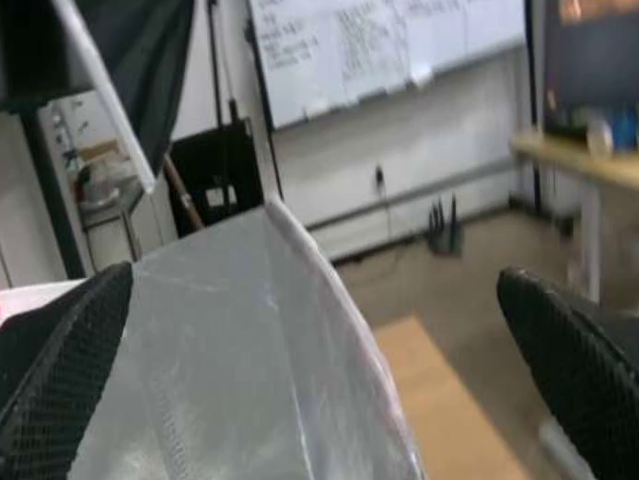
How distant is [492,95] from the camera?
291.1cm

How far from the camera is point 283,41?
226.9 cm

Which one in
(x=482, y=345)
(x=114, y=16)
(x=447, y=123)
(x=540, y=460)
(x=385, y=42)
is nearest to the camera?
(x=114, y=16)

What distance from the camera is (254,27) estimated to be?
7.297ft

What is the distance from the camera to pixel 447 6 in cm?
241.8

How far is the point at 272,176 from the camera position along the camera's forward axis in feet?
8.852

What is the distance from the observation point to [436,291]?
2425mm

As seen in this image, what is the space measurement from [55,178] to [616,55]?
4.473 ft

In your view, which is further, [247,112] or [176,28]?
[247,112]

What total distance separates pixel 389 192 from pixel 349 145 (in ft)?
1.169

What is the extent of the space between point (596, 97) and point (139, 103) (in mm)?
1039

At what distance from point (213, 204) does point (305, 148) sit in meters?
0.612

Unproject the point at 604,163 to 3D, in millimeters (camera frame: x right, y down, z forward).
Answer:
(626, -126, 1056)

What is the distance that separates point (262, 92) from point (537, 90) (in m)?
1.583

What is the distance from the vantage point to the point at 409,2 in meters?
2.364

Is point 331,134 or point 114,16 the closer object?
point 114,16

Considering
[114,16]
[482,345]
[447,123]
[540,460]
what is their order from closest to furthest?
[114,16]
[540,460]
[482,345]
[447,123]

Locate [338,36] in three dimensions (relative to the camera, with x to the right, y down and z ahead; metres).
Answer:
(0.087, -0.777, 2.323)

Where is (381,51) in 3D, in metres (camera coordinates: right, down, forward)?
(0.312, -0.734, 2.387)

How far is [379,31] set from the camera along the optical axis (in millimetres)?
2363

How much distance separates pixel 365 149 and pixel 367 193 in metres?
0.209

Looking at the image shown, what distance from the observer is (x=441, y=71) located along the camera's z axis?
8.187ft
